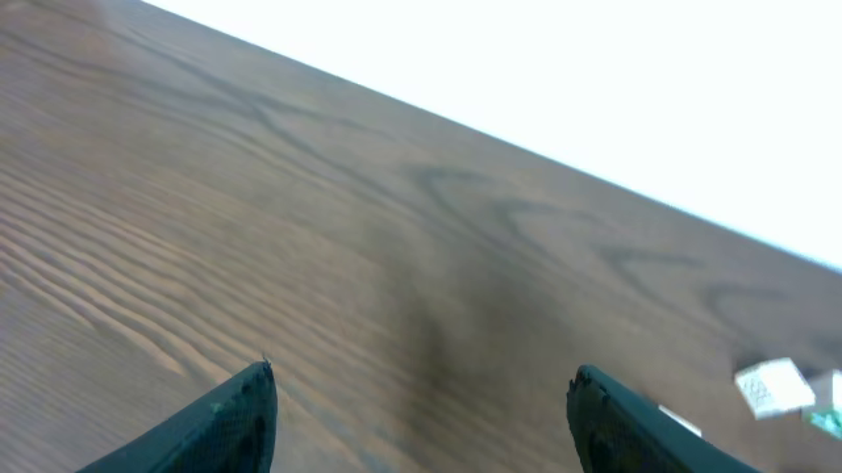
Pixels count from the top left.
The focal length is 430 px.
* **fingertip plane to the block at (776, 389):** 6.3 inches.
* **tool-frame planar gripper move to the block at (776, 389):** 10.2 inches right; 6.5 inches down.
